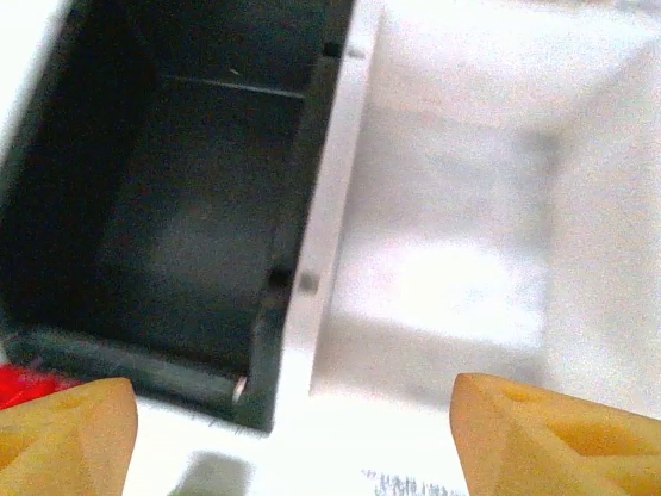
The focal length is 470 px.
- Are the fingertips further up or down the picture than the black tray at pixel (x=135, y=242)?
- The fingertips are further down in the picture.
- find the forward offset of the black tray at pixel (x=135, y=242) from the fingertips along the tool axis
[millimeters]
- 146 millimeters.
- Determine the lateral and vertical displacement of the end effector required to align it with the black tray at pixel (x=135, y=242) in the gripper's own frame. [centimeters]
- Move 8.0 centimeters to the left and 4.0 centimeters down.
